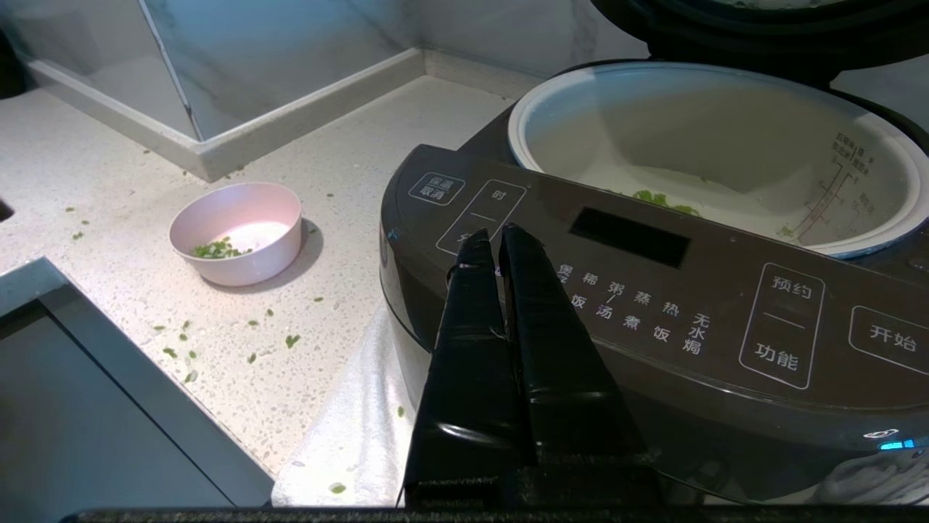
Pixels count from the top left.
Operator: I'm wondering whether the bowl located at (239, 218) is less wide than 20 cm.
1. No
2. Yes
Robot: 2
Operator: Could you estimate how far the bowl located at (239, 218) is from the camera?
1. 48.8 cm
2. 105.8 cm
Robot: 1
